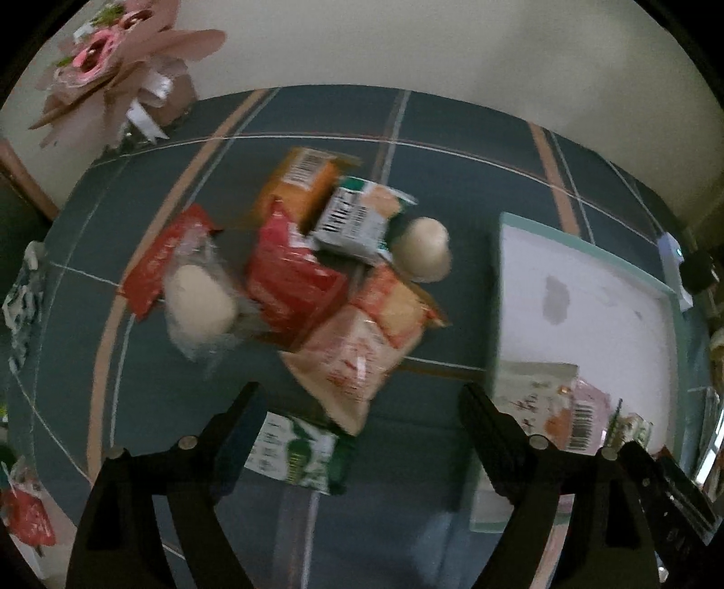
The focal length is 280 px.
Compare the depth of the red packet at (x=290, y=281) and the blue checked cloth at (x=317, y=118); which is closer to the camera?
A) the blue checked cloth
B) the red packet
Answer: B
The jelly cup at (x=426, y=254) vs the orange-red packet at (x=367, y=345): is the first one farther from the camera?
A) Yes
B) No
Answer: A
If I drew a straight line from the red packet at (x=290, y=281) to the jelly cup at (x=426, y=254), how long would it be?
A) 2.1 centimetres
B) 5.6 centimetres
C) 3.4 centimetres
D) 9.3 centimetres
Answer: D
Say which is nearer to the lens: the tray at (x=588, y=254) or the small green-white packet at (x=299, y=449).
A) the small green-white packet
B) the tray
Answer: A
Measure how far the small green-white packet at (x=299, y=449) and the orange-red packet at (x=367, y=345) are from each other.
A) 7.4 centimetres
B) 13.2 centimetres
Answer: A
